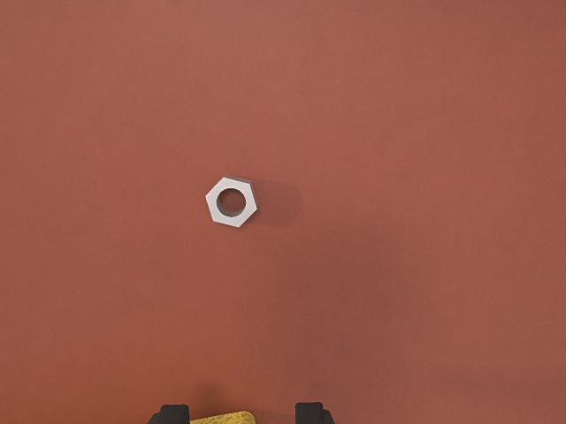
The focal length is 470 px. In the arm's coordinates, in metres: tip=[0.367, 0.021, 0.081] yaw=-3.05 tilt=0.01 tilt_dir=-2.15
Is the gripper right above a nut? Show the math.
Nut: at (224, 213)
Where the gripper would land: (252, 339)
Error right in the image ≈ -0.006 m
Error up in the image ≈ 0.042 m
Image right, in the arm's axes = (cos(yaw), sin(yaw)) = (cos(-3.05), sin(-3.05)) = (-0.996, -0.091)
Image up, in the arm's axes = (-sin(yaw), cos(yaw)) = (0.091, -0.996)
Move = error right × image right + error up × image up = -0.006 × (-0.996, -0.091) + 0.042 × (0.091, -0.996) = (0.010, -0.041) m
Goal = tip + move = (0.367, 0.021) + (0.010, -0.041) = (0.377, -0.020) m
Length of the move = √(0.010² + (-0.041)²) = 0.042 m
Lined up (within 0.02 m)? 0.042 ≥ 0.02, so no
